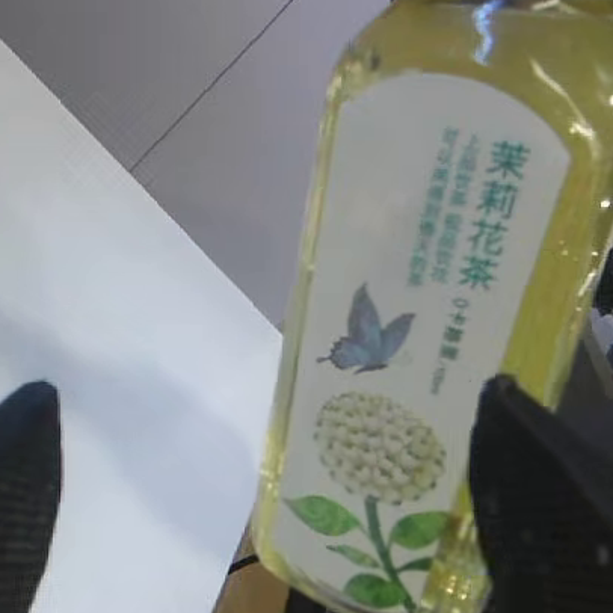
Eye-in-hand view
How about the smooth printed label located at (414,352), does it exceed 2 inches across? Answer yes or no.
No.

